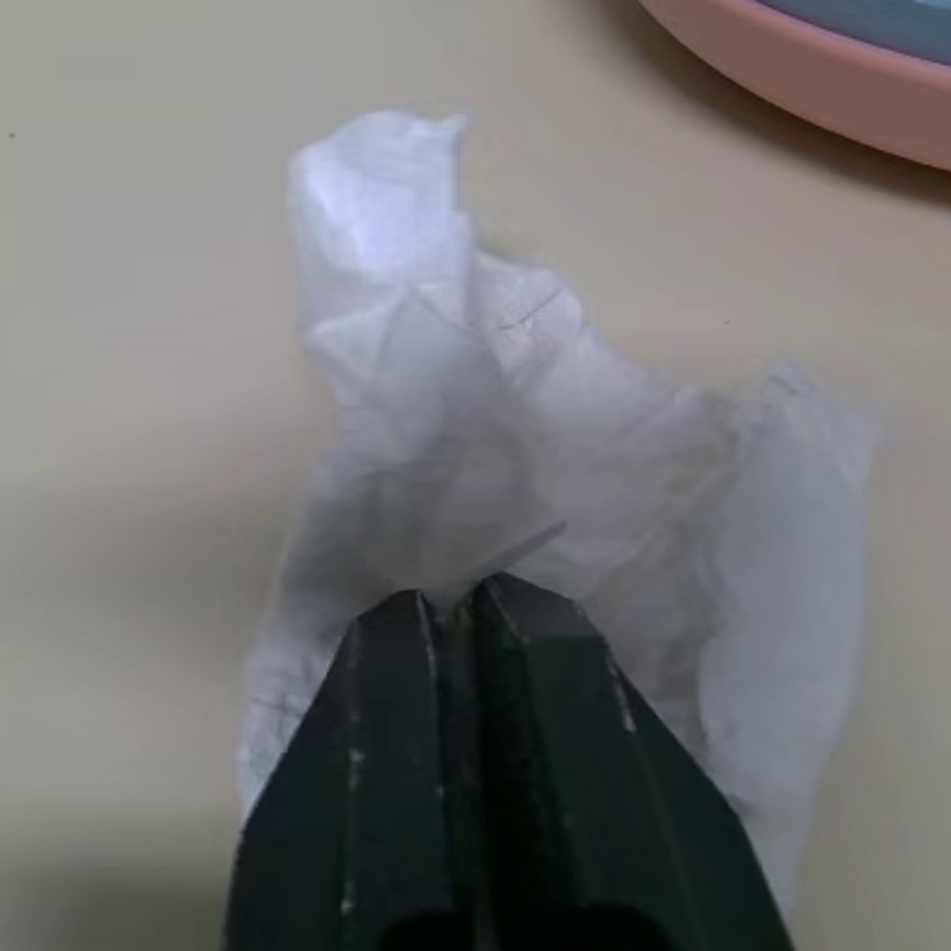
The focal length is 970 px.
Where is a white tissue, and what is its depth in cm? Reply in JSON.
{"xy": [502, 444], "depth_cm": 9.9}
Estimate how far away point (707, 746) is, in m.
0.08
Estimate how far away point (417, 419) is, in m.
0.10
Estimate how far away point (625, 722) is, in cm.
6.7
